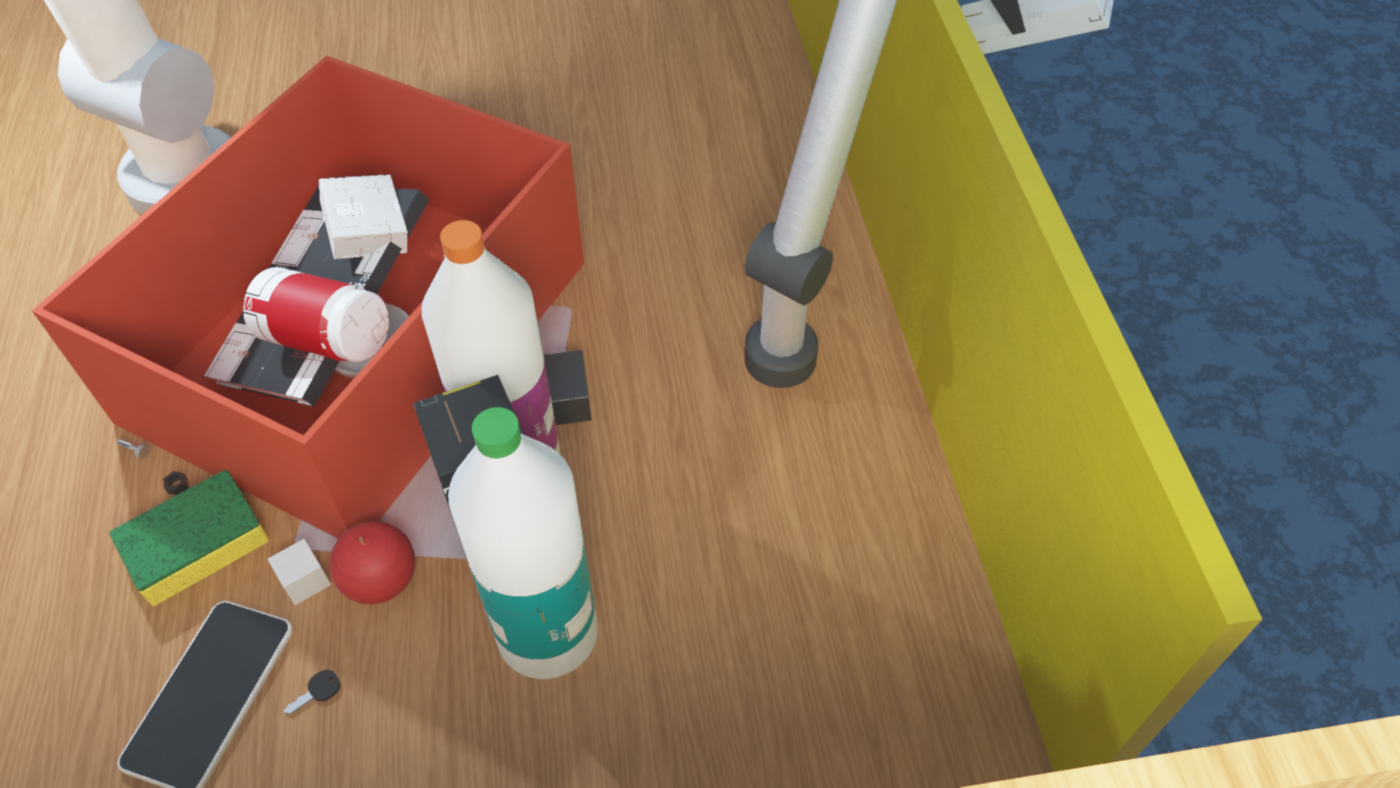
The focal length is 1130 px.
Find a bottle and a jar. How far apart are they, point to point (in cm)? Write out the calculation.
Bottle: at (525, 547), depth ~ 78.0 cm
Jar: at (316, 315), depth ~ 100.1 cm
Difference in the image plane ~ 28.0 cm
Depth difference = 100.1 - 78.0 = 22.1 cm
Straight-line distance = sqrt(difference in the image plane**2 + depth difference**2) = sqrt(28.0**2 + 22.1**2) = 35.7 cm
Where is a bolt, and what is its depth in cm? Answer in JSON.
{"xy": [138, 449], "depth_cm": 108.3}
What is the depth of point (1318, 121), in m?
2.718
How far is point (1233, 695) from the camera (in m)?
1.864
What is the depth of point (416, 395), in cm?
102.5
